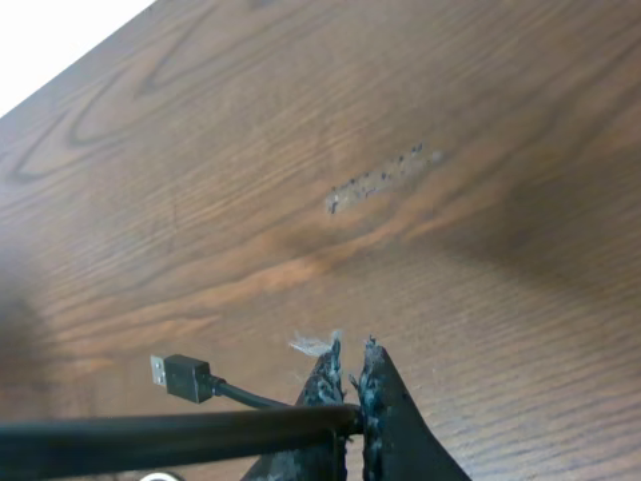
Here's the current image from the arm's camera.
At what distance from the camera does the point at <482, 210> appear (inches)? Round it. 9 inches
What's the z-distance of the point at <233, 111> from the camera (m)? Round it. 0.35 metres
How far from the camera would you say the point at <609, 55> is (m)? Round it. 0.23 metres
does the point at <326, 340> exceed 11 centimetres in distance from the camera Yes
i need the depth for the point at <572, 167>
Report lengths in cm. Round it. 22 centimetres
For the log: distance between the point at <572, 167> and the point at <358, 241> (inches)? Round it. 5 inches
